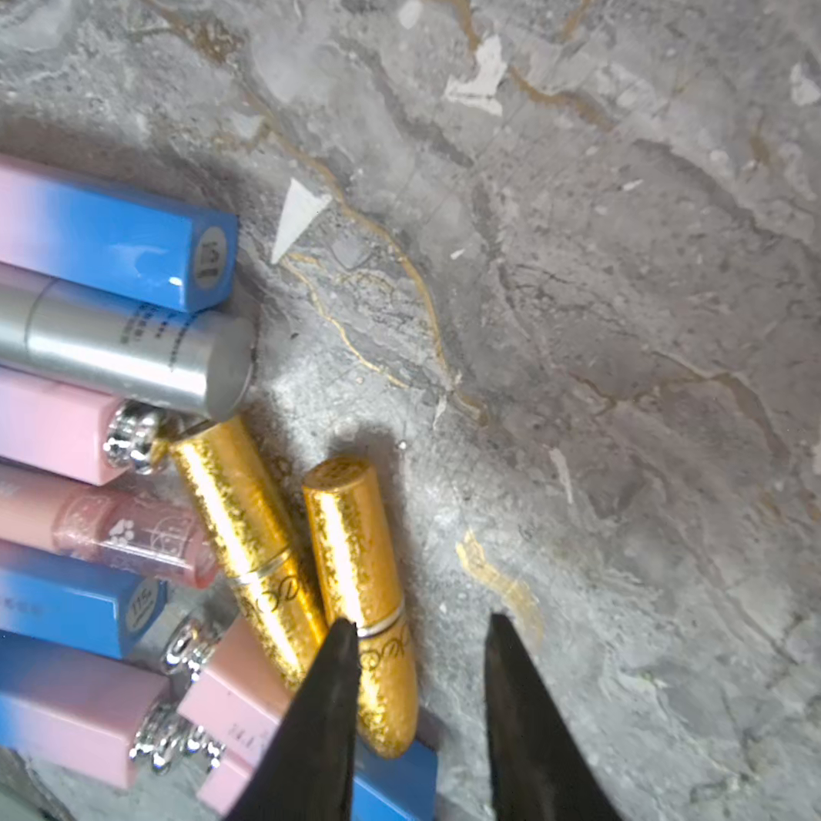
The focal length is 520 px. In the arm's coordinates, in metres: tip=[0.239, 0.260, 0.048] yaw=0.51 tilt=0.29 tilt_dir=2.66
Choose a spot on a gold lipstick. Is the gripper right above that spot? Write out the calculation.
Gold lipstick: pixel (360, 584)
Spot straight below the gripper: (453, 532)
Error right in the picture ≈ -0.019 m
Error up in the picture ≈ -0.003 m
Picture right, in the arm's axes = (cos(yaw), sin(yaw)) = (cos(0.51), sin(0.51)) = (0.873, 0.488)
Picture up, in the arm's axes = (-sin(yaw), cos(yaw)) = (-0.488, 0.873)
Move = error right · picture right + error up · picture up = -0.019 · (0.873, 0.488) + (-0.003) · (-0.488, 0.873) = (-0.015, -0.012) m
Target = tip + move = (0.239, 0.260) + (-0.015, -0.012) = (0.224, 0.248) m
Length of the move = √((-0.015)² + (-0.012)²) = 0.019 m
Lined up (within 0.02 m)? 0.019 < 0.02, so yes
